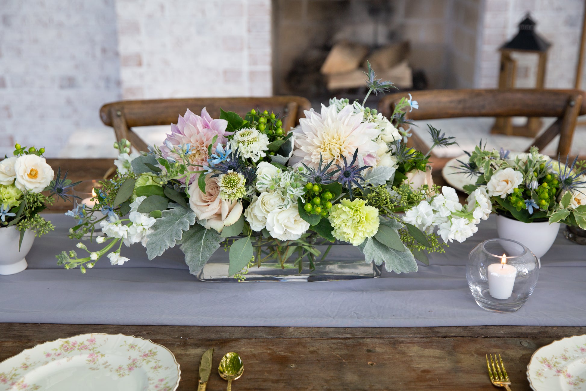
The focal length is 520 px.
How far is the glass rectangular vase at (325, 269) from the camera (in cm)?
90.7
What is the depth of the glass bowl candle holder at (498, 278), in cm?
81.2
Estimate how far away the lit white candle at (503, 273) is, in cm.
80.1
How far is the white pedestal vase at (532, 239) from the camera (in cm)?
92.7
